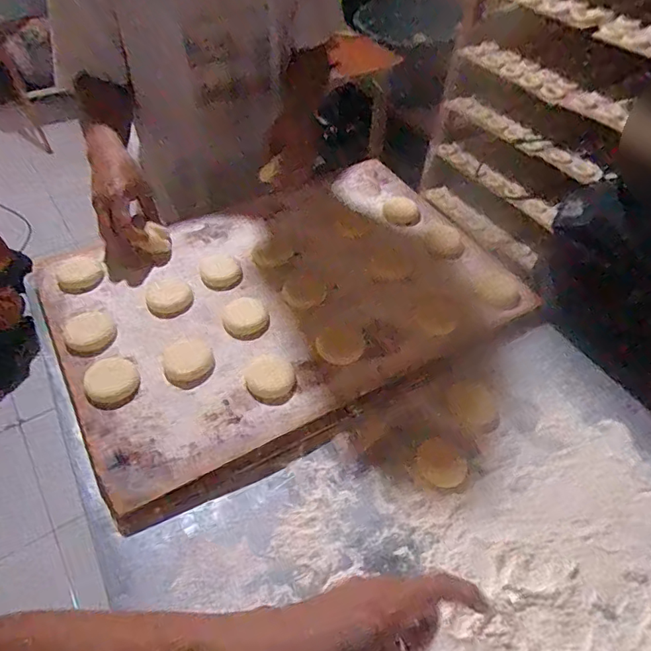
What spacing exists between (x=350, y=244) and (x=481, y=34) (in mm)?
1180

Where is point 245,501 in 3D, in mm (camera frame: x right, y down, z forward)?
(-85, 189, 533)

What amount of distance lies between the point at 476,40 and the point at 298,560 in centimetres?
165.8

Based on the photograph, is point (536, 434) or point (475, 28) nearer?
point (536, 434)

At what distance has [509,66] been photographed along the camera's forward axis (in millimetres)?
1582

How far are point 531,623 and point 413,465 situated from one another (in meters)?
0.183

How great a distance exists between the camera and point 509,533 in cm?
52.3

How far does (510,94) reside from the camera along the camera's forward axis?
5.360 feet

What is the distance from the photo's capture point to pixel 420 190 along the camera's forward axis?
2.083 meters

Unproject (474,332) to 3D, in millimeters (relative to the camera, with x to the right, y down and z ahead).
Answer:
(205, 10, 686)

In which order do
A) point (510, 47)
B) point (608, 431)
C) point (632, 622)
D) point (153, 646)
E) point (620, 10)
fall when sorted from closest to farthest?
point (153, 646) < point (632, 622) < point (608, 431) < point (620, 10) < point (510, 47)

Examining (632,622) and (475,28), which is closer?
(632,622)

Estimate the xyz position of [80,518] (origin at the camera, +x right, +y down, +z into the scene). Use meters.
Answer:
(-0.248, 0.195, 0.504)

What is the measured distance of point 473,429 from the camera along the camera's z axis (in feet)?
1.980

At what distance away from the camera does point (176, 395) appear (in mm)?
587

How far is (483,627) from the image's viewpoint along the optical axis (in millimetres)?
462

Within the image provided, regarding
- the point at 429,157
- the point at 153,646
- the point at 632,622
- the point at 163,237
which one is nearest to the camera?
the point at 153,646

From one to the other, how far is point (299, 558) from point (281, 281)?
0.375m

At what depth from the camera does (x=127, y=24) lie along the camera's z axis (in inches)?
18.95

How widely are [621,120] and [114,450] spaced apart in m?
1.543

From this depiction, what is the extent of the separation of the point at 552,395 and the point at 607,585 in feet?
0.731

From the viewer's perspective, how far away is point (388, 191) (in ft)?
2.840

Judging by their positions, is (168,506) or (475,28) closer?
(168,506)
